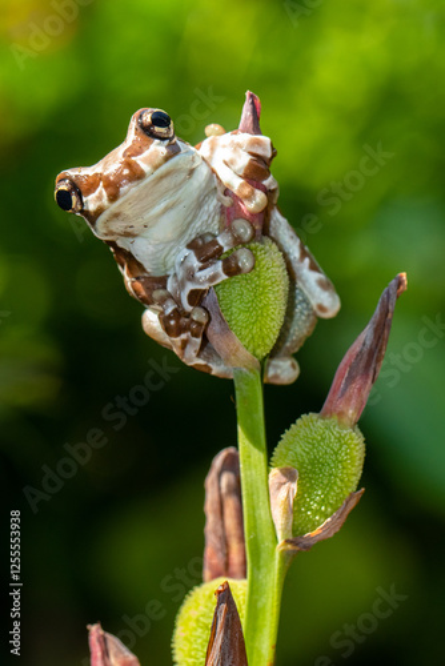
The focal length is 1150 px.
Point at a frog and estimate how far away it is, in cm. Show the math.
Position in the image: (196, 232)
Opposite edges: (121, 144), (297, 373)
Size in the image = √((297 − 121)² + (373 − 144)²) = 289 px
Actual size ≈ 4.1 cm
Depth = focal length × actual size ÷ size in the image = 1150 × 4.1 ÷ 289 = 16.3 cm
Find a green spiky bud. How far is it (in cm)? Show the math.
Position in the image: (257, 299)
Opposite edges: (251, 353), (267, 237)
Size in the image = √((267 − 251)² + (353 − 237)²) = 117 px
Actual size ≈ 1.7 cm
Depth = focal length × actual size ÷ size in the image = 1150 × 1.7 ÷ 117 = 16.7 cm
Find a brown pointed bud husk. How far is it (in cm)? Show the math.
Position in the image: (363, 360)
Opposite edges: (339, 420), (403, 273)
Size in the image = √((403 − 339)² + (420 − 273)²) = 160 px
Actual size ≈ 2.3 cm
Depth = focal length × actual size ÷ size in the image = 1150 × 2.3 ÷ 160 = 16.5 cm
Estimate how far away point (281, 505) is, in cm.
16.3
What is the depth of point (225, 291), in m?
0.16
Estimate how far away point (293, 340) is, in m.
0.18
